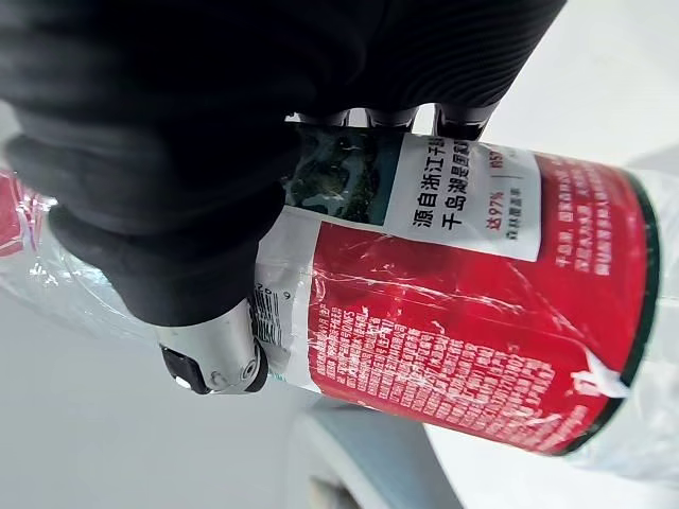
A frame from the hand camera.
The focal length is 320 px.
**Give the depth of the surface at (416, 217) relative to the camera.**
7.8 cm

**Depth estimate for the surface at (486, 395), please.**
8.2 cm

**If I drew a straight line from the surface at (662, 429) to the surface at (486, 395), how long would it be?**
3.9 cm

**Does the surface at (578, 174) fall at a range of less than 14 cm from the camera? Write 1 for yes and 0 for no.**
1

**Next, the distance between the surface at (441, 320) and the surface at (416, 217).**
2.6 cm

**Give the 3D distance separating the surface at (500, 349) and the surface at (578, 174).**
4.9 cm

